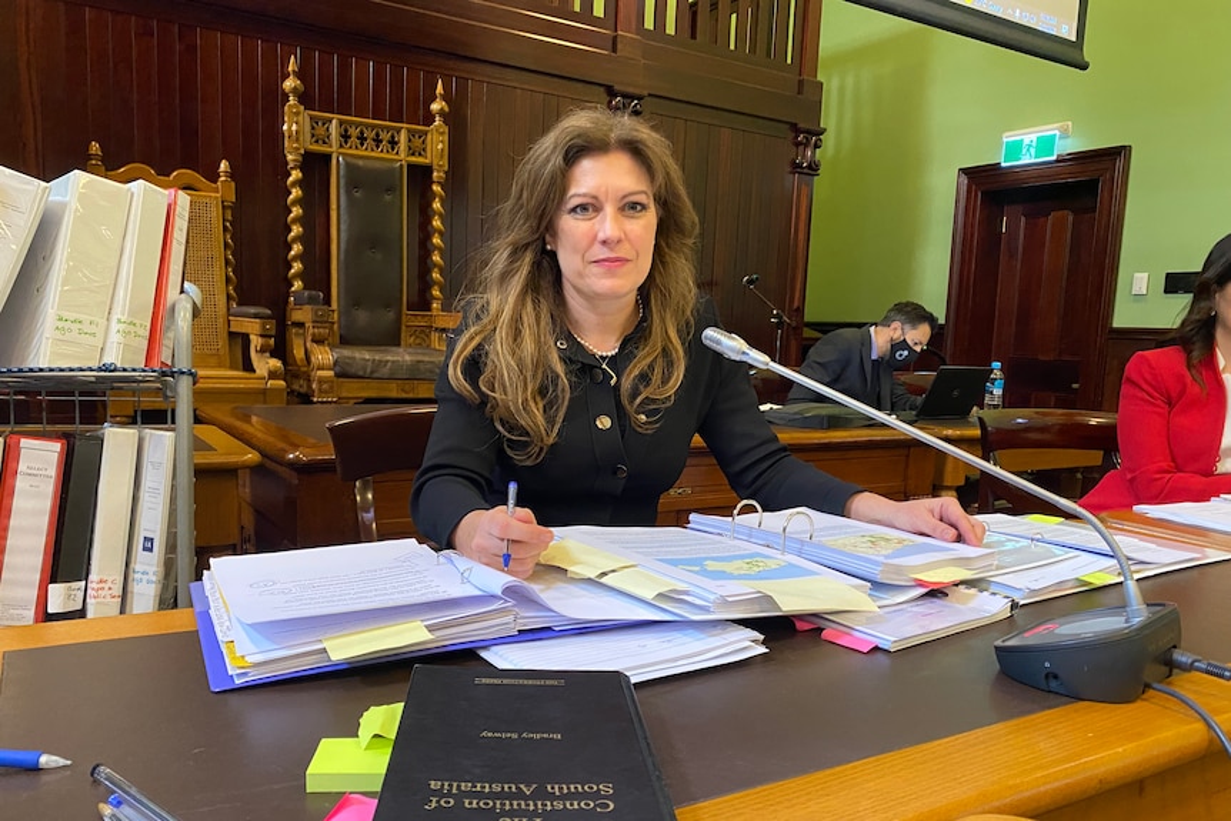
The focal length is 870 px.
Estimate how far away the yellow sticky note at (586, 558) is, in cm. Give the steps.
Edges: (553, 540), (633, 567)
Physical span: about 8.4 cm
Span in pixels = sqrt((633 - 553)^2 + (567 - 540)^2) = 84 px
Distance = focal length * physical span / span in pixels = 870 * 8.4 / 84 = 87.0 cm
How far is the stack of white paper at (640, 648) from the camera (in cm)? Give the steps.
Edges: (494, 667), (762, 637)
Physical span: about 21.4 cm
Span in pixels = sqrt((762 - 494)^2 + (667 - 637)^2) = 270 px
Distance = focal length * physical span / span in pixels = 870 * 21.4 / 270 = 69.0 cm
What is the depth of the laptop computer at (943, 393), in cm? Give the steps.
Edges: (905, 396), (984, 394)
Physical span: about 27.4 cm
Span in pixels = sqrt((984 - 905)^2 + (396 - 394)^2) = 79 px
Distance = focal length * physical span / span in pixels = 870 * 27.4 / 79 = 301.7 cm
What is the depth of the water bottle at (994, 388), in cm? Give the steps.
Edges: (997, 361), (992, 409)
Physical span: about 26.4 cm
Span in pixels = sqrt((997 - 992)^2 + (409 - 361)^2) = 48 px
Distance = focal length * physical span / span in pixels = 870 * 26.4 / 48 = 478.5 cm
